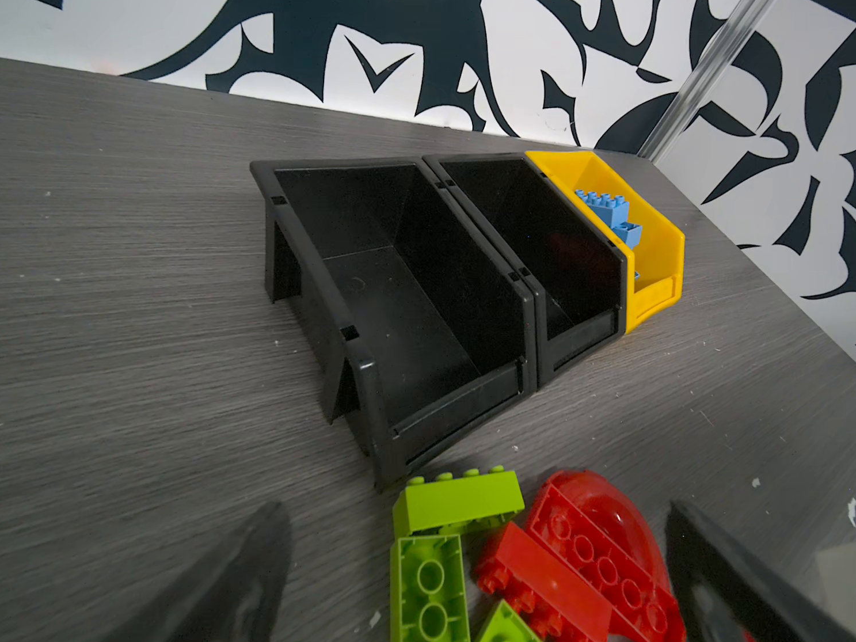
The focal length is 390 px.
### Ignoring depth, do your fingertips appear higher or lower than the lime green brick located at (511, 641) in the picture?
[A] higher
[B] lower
A

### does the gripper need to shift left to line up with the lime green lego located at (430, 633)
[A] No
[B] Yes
B

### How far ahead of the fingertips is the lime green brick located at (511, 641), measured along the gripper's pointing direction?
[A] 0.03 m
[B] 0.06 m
A

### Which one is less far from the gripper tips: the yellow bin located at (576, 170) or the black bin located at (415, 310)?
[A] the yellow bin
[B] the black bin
B

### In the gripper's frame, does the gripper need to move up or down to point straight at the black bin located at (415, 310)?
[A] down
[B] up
A

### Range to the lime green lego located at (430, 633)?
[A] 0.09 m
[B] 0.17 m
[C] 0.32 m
B

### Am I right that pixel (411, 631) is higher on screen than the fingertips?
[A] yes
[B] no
B

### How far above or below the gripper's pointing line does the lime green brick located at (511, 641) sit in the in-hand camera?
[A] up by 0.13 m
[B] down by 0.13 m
B

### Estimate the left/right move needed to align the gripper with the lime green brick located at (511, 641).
right by 0.02 m

